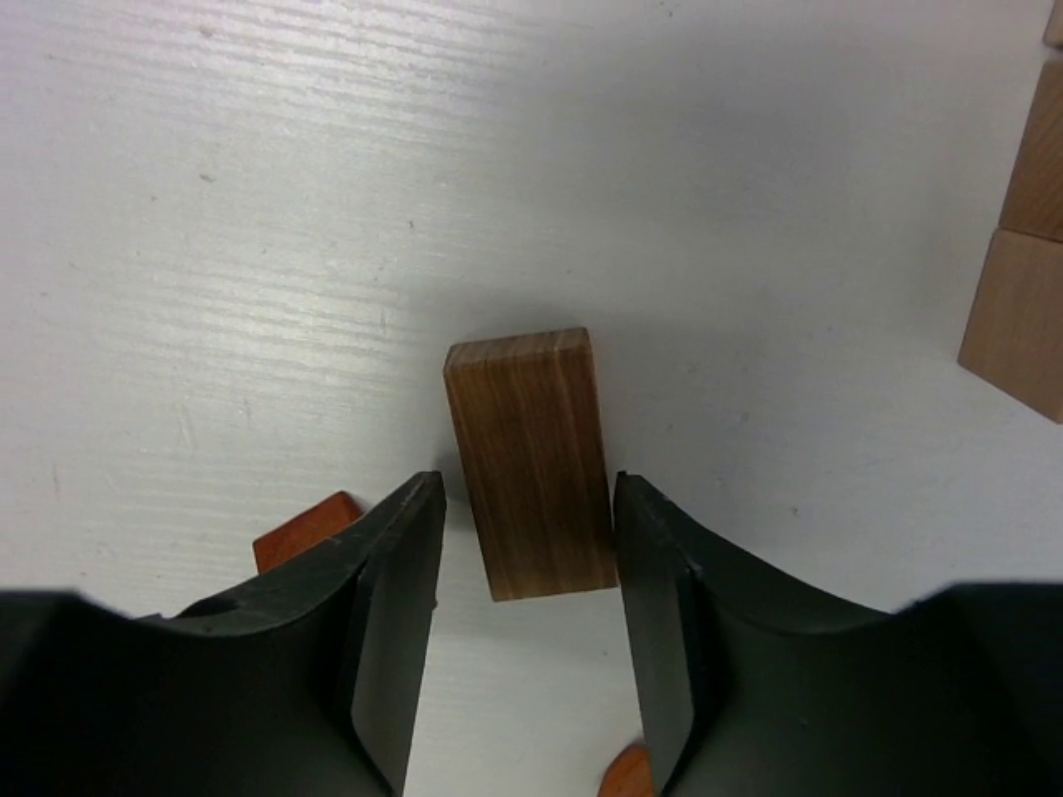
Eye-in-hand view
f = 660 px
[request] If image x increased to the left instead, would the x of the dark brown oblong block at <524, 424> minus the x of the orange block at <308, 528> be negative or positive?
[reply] negative
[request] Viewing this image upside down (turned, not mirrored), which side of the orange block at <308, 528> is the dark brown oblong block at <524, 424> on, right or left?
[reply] left
